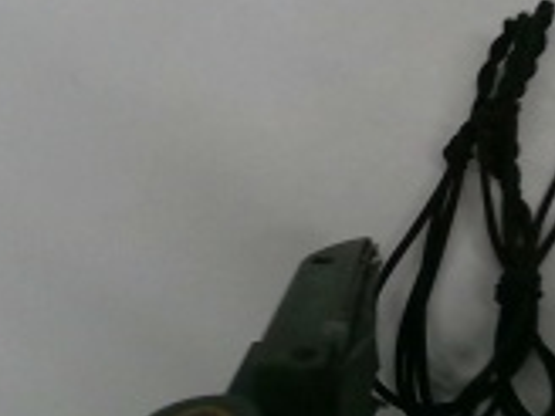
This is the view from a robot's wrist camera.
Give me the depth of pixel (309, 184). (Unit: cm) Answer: approx. 13.2 centimeters
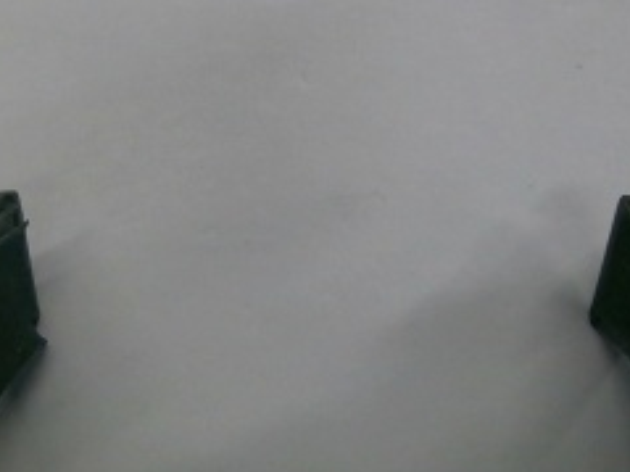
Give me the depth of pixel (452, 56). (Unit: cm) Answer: approx. 13.5 centimeters
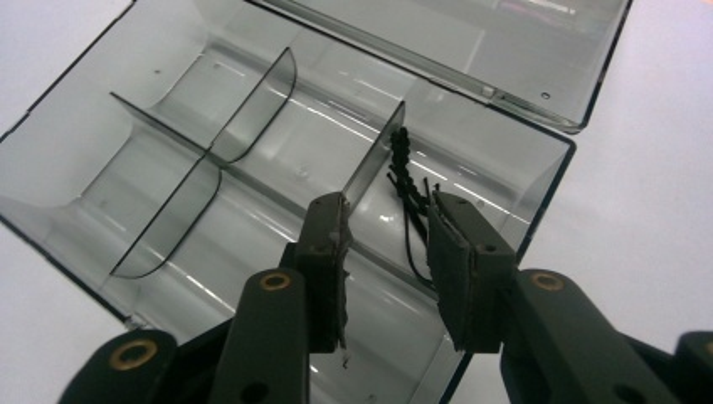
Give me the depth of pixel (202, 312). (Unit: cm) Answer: approx. 15.4 centimeters
